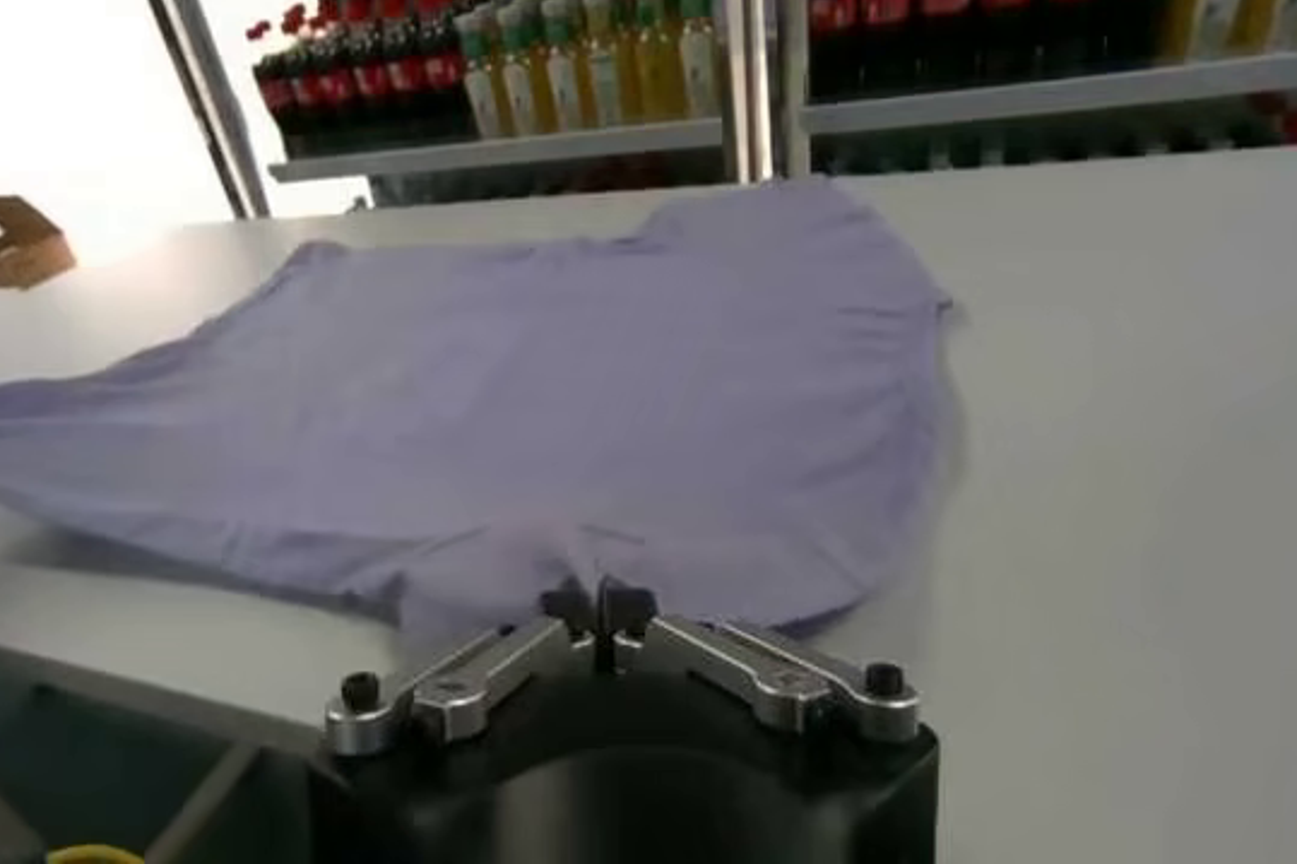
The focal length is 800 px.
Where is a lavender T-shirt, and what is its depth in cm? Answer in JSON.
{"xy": [523, 388], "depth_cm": 48.0}
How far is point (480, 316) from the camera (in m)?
0.57
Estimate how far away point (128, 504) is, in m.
0.43
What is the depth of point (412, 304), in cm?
61.2
